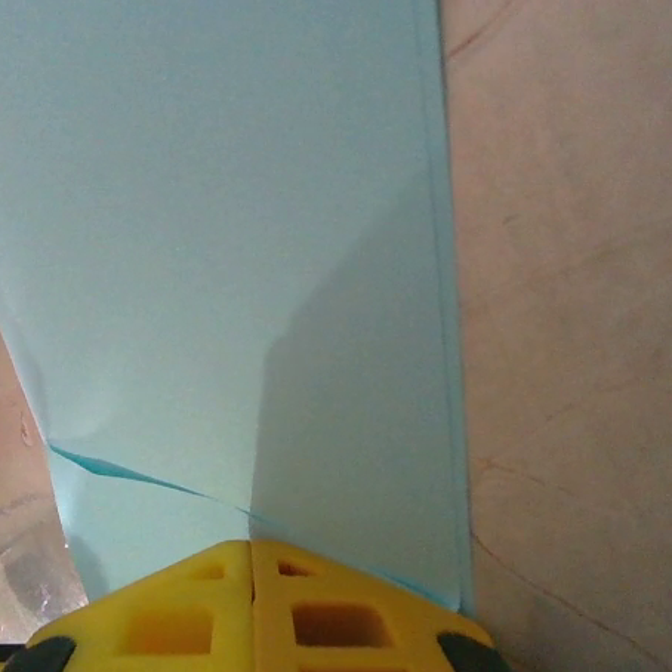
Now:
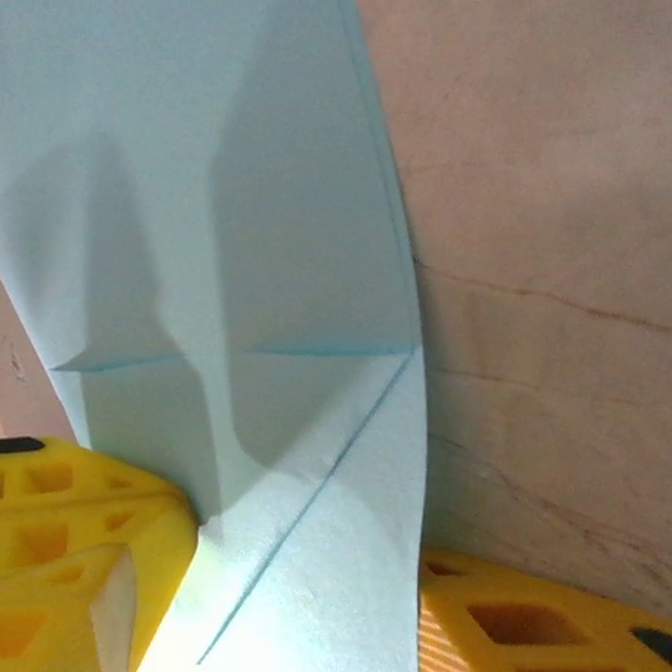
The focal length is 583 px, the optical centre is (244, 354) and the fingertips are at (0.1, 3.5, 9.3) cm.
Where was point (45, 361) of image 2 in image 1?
[45, 438]
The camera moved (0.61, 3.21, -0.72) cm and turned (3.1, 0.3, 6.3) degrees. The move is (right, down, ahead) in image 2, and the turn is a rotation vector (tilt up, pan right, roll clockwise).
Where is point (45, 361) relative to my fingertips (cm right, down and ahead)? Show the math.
Same point in image 1: (45, 438)
Lens distortion: small
Without the rotation = (45, 438) rotated by (-3.1, -0.3, -6.3) degrees = (52, 492)
Shift in y = 492 - 361 = 131 px
Pixels from centre = 492 - 354 = 138 px
Depth = (focal length * move down - pixels from centre * move ahead) / shift = (583 * 3.21 - 138 * (-0.72)) / 131 = (1871.43 - (-99.36)) / 131 = 1970.79 / 131 = 15.0 cm
Right of the camera = (x - centre x) * depth / focal length = (45 - 244) * 15.0 / 583 = -5.1 cm
Down from the camera = (y - centre y) * depth / focal length = (361 - 354) * 15.0 / 583 = 0.2 cm
From the fingertips = (right, down, depth) - fingertips = (-5.1, 0.2, 15.0) - (0.1, 3.5, 9.3) = (-5.2, -3.3, 5.7) cm
Between the fingers? no
